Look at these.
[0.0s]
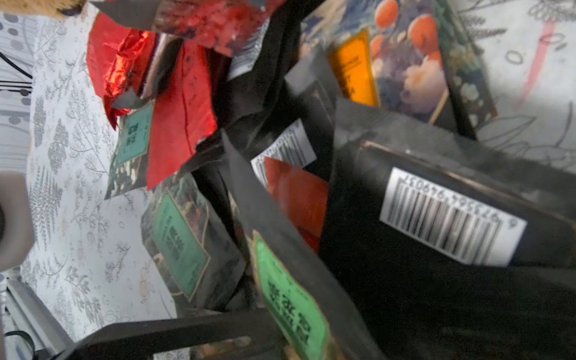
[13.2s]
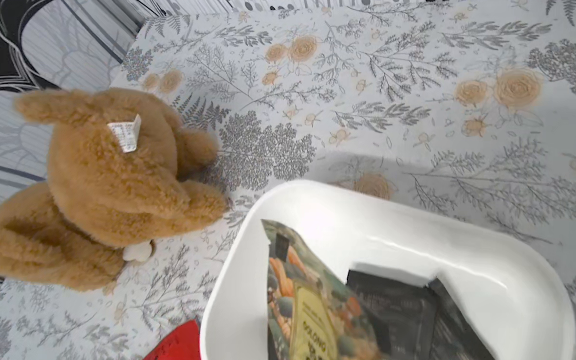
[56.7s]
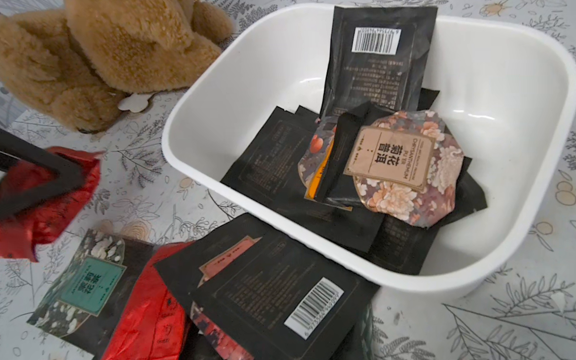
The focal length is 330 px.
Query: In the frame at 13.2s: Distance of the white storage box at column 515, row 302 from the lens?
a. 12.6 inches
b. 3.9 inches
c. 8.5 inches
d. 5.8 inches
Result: c
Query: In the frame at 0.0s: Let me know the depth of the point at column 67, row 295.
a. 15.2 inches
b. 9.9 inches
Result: a
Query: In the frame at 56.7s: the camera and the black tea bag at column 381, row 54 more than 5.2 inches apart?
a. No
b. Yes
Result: b
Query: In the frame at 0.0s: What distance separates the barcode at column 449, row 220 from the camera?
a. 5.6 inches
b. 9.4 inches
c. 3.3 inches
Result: c
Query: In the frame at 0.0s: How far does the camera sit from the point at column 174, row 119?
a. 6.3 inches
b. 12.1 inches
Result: a
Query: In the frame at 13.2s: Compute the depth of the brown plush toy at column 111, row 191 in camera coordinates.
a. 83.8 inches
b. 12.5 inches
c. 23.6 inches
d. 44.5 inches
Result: b
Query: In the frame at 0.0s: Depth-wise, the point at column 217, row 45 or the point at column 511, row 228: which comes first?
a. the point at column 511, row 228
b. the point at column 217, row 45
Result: a
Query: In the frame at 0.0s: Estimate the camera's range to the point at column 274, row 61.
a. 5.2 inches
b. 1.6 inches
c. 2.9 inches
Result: a
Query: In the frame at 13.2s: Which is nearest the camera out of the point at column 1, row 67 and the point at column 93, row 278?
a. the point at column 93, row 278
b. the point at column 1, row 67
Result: a
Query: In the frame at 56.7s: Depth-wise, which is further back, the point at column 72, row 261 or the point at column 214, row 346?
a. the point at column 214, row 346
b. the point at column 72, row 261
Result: b
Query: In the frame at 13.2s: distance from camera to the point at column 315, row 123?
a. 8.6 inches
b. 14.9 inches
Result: b
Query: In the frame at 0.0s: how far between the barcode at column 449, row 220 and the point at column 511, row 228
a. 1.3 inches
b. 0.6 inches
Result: b
